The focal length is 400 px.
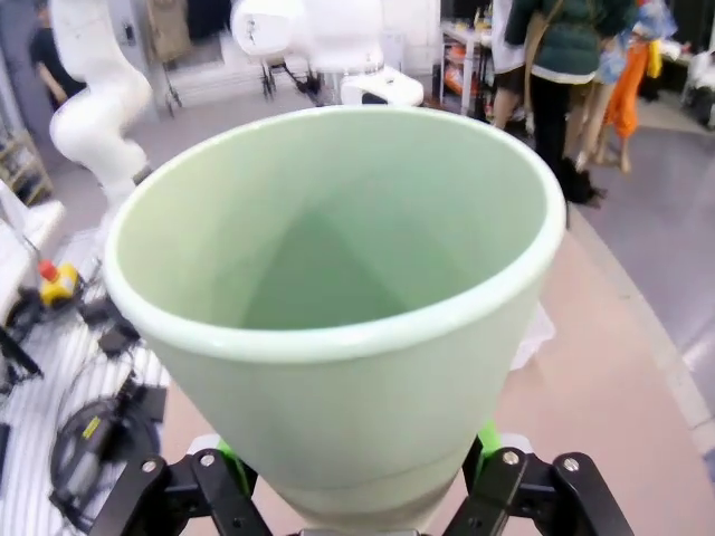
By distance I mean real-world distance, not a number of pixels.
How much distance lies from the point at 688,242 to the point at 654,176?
2.430ft

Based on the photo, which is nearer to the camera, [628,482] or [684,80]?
[628,482]

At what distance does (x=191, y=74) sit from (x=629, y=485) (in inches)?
163.17

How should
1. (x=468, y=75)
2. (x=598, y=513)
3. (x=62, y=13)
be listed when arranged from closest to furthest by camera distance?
1. (x=598, y=513)
2. (x=62, y=13)
3. (x=468, y=75)

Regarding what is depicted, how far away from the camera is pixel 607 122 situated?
222.0cm

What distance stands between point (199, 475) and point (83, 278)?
33.00 inches

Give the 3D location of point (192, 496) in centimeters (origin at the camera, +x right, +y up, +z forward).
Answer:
(-4.2, -5.4, 8.6)

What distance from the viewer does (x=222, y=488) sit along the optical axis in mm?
82

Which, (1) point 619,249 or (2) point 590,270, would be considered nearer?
(2) point 590,270

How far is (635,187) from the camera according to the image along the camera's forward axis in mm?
2205

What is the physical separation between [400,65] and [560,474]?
3.981 meters

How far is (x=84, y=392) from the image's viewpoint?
0.570 meters

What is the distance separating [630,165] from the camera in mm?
2393

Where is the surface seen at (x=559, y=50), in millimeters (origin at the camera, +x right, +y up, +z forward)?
(829, 966, 1352)

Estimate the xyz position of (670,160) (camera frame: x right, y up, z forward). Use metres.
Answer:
(2.543, 1.001, 2.512)

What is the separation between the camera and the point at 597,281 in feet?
1.683

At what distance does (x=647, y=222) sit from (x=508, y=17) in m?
1.400

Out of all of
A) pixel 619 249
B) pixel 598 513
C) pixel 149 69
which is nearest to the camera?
pixel 598 513

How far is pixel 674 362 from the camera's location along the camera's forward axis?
4.274ft

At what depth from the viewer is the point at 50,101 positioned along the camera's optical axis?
2.990 m

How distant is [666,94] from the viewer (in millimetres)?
3777

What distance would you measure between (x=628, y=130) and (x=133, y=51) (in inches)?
153.33

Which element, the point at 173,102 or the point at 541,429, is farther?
the point at 173,102
